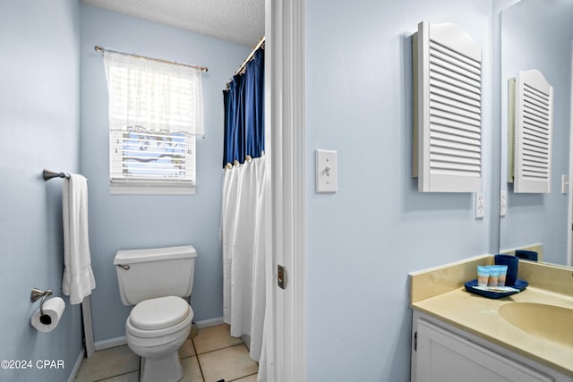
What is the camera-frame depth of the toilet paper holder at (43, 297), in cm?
108.3
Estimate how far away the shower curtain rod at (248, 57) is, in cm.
174.9
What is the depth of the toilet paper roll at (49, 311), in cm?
106.9
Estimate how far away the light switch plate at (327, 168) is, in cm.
81.6
